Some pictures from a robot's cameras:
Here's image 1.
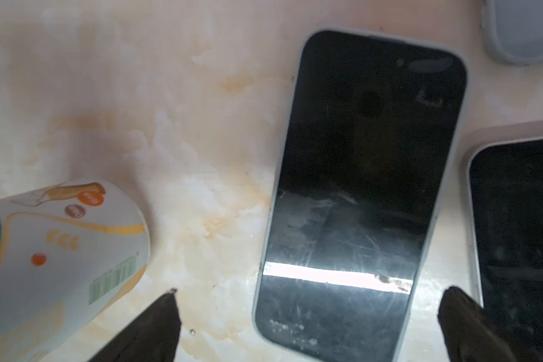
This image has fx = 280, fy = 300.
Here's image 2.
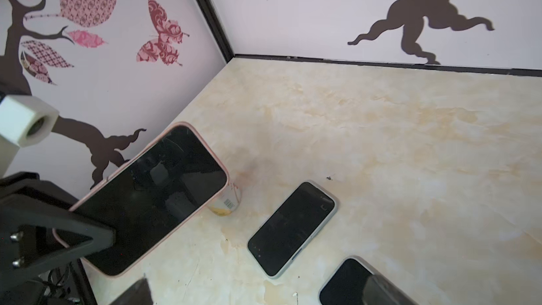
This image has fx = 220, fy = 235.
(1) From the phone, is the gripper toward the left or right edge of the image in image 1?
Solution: left
